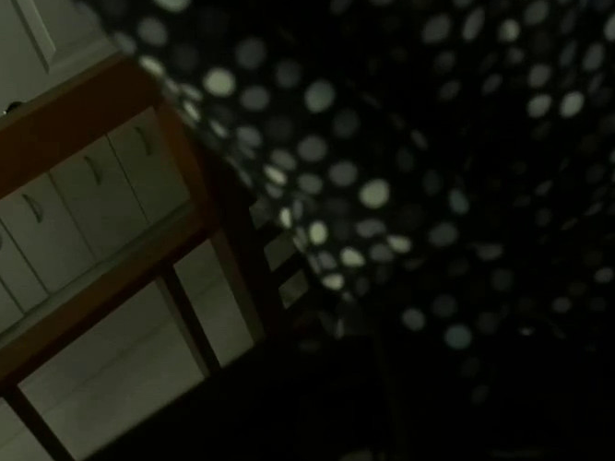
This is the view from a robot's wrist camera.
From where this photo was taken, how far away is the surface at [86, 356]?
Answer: approximately 2.043m
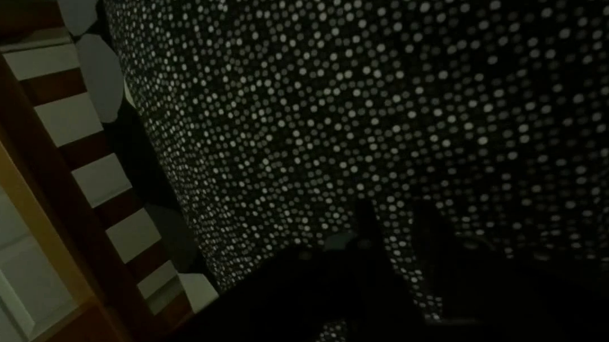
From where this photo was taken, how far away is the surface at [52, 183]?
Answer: approximately 0.574m
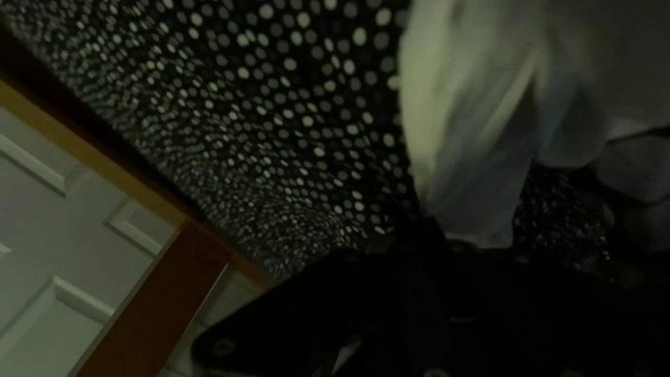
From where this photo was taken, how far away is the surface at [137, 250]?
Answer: approximately 1.204m
